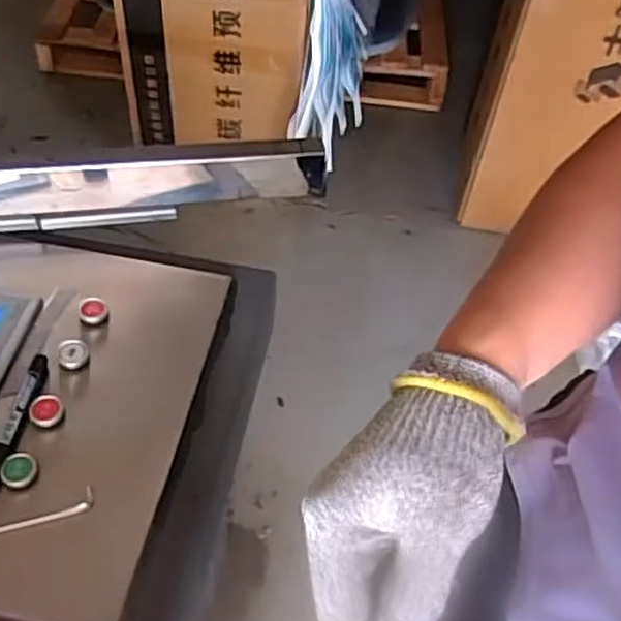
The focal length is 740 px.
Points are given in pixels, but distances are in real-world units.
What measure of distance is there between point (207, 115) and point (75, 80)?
644 millimetres

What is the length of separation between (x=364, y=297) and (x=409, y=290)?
0.384 feet

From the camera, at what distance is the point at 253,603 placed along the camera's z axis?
1243mm

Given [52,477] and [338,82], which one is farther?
[338,82]

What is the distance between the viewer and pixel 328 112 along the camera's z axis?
1742 millimetres

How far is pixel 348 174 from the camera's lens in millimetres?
1989

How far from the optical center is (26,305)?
0.726 metres

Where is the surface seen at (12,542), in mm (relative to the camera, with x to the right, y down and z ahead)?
(-236, 185, 577)

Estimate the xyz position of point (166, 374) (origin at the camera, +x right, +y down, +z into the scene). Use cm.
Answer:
(-13.8, 6.2, 70.6)

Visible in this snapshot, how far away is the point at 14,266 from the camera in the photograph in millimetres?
790

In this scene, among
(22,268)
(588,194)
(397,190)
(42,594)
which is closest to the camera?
(588,194)

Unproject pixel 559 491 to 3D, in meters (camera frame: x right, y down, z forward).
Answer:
(0.148, 0.108, 0.446)

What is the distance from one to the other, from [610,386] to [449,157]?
178.7cm

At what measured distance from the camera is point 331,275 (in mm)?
1774

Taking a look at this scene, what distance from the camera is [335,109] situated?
1764 millimetres

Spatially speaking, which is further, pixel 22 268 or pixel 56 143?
pixel 56 143

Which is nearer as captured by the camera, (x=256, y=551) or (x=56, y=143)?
(x=256, y=551)

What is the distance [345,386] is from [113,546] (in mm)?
996

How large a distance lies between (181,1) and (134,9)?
10.1 centimetres

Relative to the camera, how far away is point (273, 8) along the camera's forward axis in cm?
160.4

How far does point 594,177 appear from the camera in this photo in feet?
1.288

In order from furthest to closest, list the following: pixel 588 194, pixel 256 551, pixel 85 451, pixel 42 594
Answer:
pixel 256 551, pixel 85 451, pixel 42 594, pixel 588 194

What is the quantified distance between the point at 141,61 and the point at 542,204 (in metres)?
1.468
